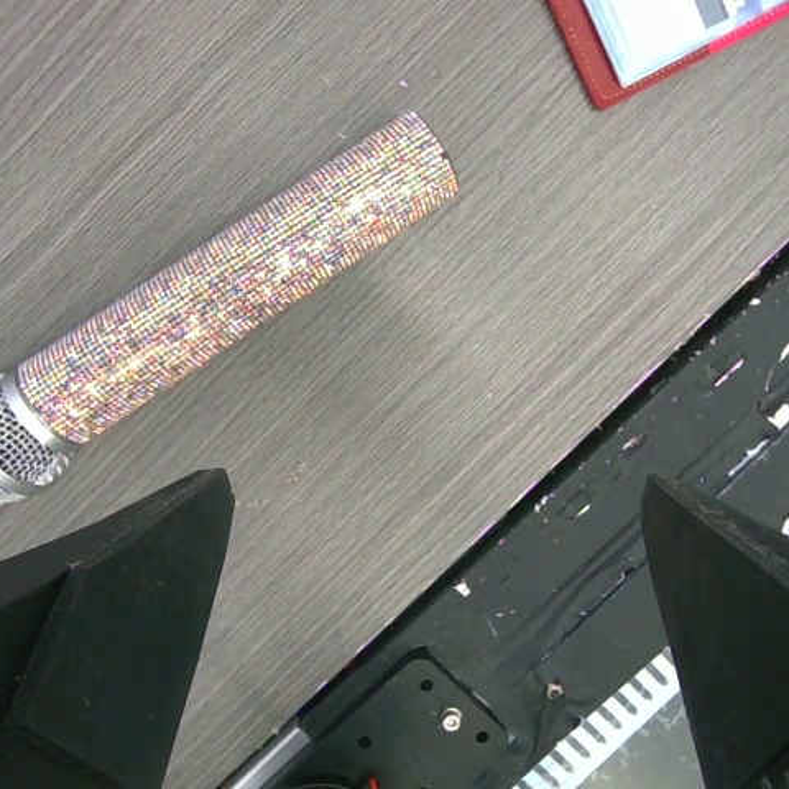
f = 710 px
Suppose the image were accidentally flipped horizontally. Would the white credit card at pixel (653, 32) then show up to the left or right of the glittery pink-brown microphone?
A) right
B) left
B)

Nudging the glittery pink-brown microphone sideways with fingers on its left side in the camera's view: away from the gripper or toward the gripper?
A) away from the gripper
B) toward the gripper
B)

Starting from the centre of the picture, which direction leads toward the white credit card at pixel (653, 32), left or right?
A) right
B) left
A)

